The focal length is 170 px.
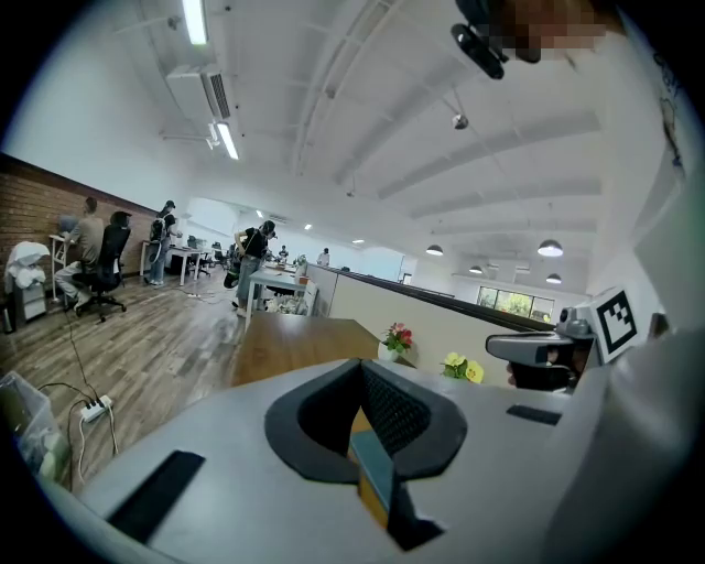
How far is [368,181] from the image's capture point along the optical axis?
13.546 feet

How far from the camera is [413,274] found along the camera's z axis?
5.17m

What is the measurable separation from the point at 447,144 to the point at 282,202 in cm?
409.4

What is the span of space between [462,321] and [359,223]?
4.85 m

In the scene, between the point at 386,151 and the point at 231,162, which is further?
the point at 231,162

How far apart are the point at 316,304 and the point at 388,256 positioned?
12.759 feet

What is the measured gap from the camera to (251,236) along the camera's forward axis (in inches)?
85.82

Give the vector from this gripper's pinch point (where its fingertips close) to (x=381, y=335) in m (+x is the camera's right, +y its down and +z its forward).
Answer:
(0.123, 0.235, 0.675)

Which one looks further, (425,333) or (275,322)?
(275,322)

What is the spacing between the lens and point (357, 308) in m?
1.05

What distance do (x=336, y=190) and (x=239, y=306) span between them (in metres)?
3.99

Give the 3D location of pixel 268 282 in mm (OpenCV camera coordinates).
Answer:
(-972, 60, 1724)

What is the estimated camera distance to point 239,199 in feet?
11.83

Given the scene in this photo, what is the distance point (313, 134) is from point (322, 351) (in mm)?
3710

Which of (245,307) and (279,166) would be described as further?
(279,166)

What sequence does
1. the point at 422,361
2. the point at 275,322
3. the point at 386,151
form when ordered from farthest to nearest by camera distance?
the point at 386,151, the point at 275,322, the point at 422,361

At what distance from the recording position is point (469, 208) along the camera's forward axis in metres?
3.60

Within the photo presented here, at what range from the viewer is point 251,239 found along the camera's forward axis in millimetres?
2142

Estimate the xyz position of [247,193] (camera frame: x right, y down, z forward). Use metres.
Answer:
(-2.852, -2.223, 3.646)

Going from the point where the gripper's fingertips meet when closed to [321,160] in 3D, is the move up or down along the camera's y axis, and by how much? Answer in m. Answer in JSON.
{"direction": "up", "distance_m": 2.953}

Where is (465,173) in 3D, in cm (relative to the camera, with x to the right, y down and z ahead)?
(232.4, -219.3, 277.0)

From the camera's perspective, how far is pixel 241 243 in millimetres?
2150

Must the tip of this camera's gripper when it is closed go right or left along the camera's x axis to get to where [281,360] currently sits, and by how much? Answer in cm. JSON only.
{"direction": "left", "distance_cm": 22.9}

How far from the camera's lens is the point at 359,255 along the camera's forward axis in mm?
5521

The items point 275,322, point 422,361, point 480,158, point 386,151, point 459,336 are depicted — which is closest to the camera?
point 459,336

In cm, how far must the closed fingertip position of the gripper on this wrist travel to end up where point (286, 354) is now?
47.8

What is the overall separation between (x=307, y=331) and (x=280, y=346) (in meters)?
0.20
